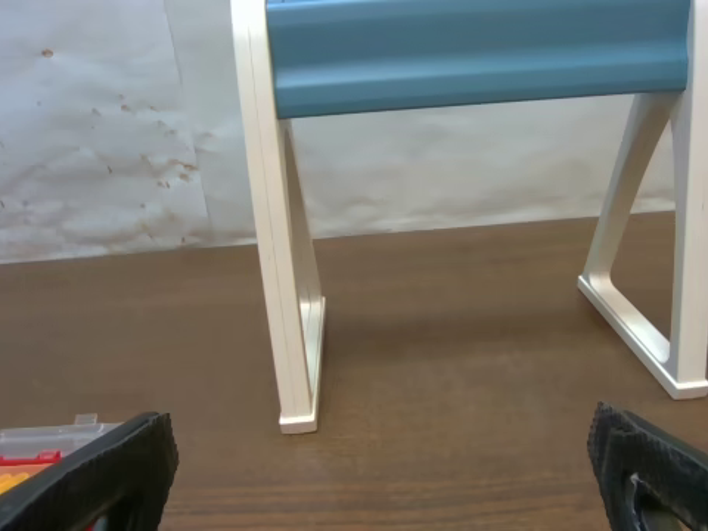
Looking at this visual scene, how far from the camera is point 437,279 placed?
52.8 centimetres

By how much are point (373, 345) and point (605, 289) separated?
0.228 metres

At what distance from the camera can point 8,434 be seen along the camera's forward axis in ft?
1.243

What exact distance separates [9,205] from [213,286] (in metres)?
0.306

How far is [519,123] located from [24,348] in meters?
0.597

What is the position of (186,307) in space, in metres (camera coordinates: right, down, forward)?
(-0.177, 0.045, 0.525)

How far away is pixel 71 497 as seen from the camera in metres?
0.070

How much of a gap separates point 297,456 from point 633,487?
27.9 centimetres

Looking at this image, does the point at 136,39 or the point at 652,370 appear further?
the point at 136,39

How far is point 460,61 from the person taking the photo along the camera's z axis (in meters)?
0.298

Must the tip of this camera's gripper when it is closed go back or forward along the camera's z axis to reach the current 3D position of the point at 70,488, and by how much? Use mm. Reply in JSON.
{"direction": "back", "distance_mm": 28}

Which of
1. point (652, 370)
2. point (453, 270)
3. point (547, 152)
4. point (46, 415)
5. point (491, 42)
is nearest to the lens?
point (491, 42)

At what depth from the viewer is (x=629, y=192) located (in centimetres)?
39.5

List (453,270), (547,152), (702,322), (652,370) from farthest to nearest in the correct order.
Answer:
1. (547,152)
2. (453,270)
3. (652,370)
4. (702,322)

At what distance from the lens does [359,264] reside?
0.578 metres

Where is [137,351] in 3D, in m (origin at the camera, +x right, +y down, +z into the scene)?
(-0.200, 0.080, 0.461)

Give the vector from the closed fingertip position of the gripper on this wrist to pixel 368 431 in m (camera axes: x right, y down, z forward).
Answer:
(0.004, 0.087, 0.245)

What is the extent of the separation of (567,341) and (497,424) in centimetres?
12.2

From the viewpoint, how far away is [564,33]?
292 millimetres

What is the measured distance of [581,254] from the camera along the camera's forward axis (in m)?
0.549

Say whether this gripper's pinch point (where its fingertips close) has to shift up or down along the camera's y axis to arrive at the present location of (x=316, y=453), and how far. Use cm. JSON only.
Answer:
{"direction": "down", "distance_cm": 9.8}

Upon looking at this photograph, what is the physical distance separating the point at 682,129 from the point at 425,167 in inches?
13.40

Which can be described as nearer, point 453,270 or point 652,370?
point 652,370

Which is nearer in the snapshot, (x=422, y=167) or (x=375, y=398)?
(x=375, y=398)

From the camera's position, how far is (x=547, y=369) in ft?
1.251

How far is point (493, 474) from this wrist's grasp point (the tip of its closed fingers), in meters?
0.241

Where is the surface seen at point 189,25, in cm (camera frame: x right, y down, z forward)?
(-18.4, -26.9, 55.4)
